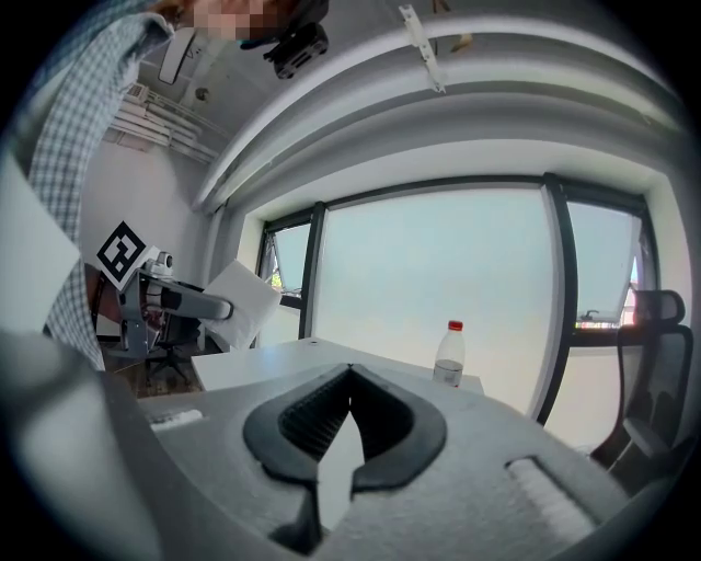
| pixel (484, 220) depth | 784 millimetres. |
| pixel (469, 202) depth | 834 millimetres. |
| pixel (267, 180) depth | 1364 millimetres. |
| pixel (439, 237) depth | 918 millimetres. |
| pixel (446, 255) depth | 890 millimetres. |
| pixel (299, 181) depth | 1126 millimetres. |
